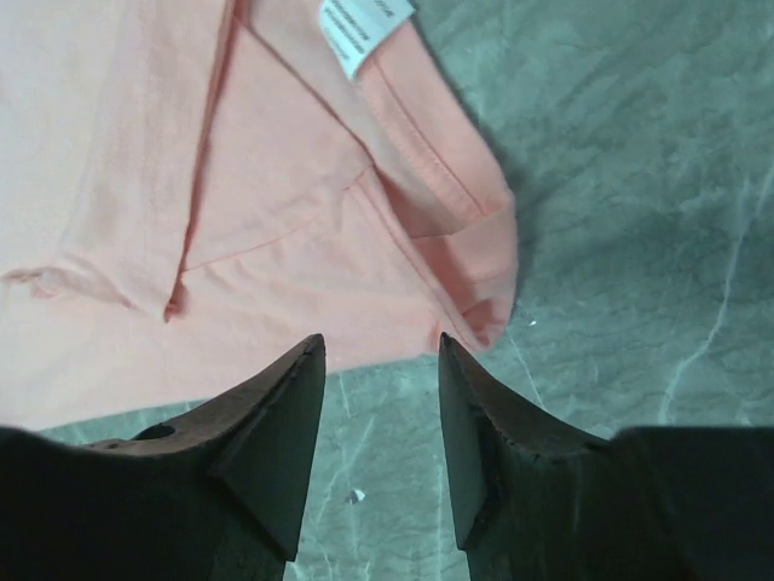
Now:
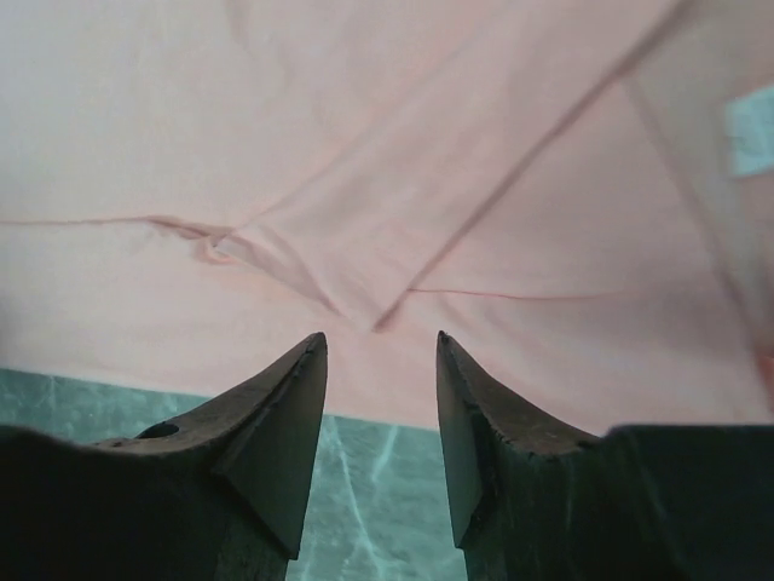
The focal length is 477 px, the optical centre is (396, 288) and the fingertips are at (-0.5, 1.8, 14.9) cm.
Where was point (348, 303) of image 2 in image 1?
[142, 298]
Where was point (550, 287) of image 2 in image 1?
[270, 231]
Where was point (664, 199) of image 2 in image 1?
[316, 122]
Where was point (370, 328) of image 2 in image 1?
[162, 315]
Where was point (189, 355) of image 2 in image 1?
[64, 387]
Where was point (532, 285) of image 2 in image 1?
[259, 234]
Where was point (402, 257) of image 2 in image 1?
[164, 243]
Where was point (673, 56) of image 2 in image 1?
out of view
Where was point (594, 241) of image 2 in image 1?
[285, 178]
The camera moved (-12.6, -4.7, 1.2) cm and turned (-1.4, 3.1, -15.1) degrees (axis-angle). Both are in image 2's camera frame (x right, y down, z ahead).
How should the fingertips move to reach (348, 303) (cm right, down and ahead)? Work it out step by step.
In image 1: (142, 298)
Lens distortion: small
Without the rotation = (142, 298) rotated by (1.4, -3.1, 15.1) degrees = (116, 214)
Disparity in x = 116 - 348 = -232 px
Pixels from centre = 116 - 396 = -280 px
Depth = (focal length * move right - pixels from centre * move ahead) / disparity = (477 * (-12.6) - (-280) * 1.2) / (-232) = (-6010.2 - (-336)) / (-232) = -5674.2 / (-232) = 24.5 cm
Right of the camera = (x - centre x) * depth / focal length = (348 - 396) * 24.5 / 477 = -2.5 cm
Down from the camera = (y - centre y) * depth / focal length = (303 - 288) * 24.5 / 477 = 0.8 cm
From the fingertips = (right, down, depth) - fingertips = (-2.5, 0.8, 24.5) - (-0.5, 1.8, 14.9) = (-2.0, -1.0, 9.6) cm
Between the fingers? no
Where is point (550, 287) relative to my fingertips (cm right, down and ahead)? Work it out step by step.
In image 1: (270, 231)
Lens distortion: small
Without the rotation = (270, 231) rotated by (1.4, -3.1, 15.1) degrees = (263, 183)
Disparity in x = 263 - 550 = -287 px
Pixels from centre = 263 - 396 = -133 px
Depth = (focal length * move right - pixels from centre * move ahead) / disparity = (477 * (-12.6) - (-133) * 1.2) / (-287) = (-6010.2 - (-159.6)) / (-287) = -5850.6 / (-287) = 20.4 cm
Right of the camera = (x - centre x) * depth / focal length = (550 - 396) * 20.4 / 477 = 6.6 cm
Down from the camera = (y - centre y) * depth / focal length = (287 - 288) * 20.4 / 477 = 0.0 cm
From the fingertips = (right, down, depth) - fingertips = (6.6, 0.0, 20.4) - (-0.5, 1.8, 14.9) = (7.1, -1.8, 5.5) cm
Between the fingers? no
